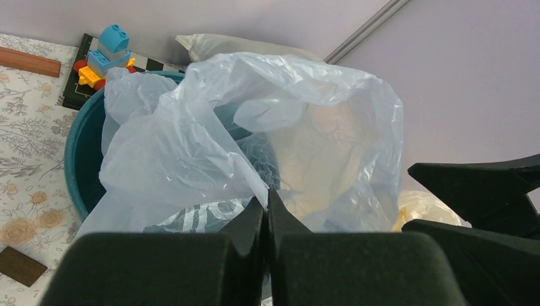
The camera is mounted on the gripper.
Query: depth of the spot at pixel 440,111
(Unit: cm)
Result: 68.6 centimeters
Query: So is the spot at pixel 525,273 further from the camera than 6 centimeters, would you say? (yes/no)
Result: Yes
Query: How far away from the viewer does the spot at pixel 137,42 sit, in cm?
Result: 60.2 centimeters
